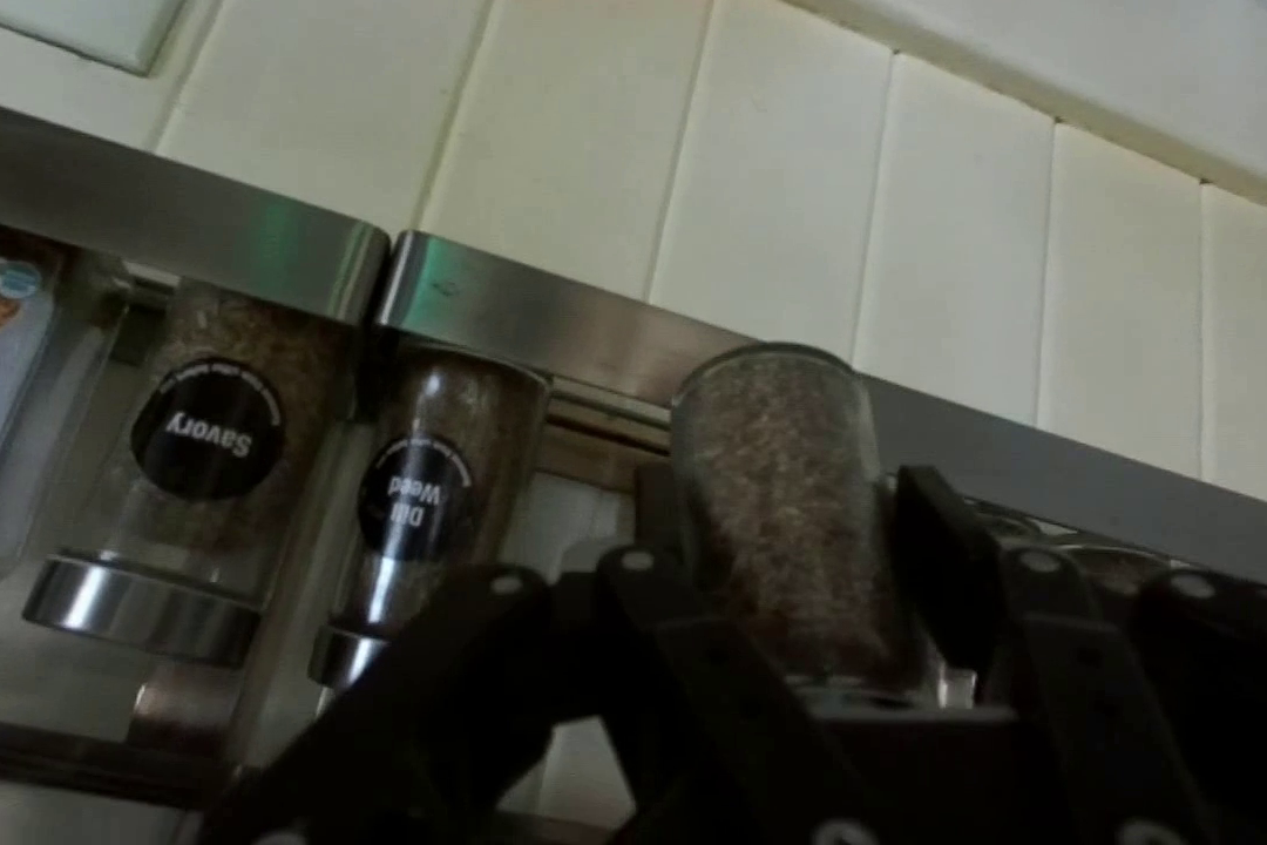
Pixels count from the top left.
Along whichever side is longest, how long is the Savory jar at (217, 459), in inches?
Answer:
3.0 inches
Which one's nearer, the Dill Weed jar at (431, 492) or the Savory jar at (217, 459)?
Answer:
the Savory jar
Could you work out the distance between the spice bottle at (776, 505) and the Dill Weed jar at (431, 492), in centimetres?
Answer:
9.7 centimetres
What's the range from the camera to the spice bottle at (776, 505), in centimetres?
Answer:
15.2 centimetres
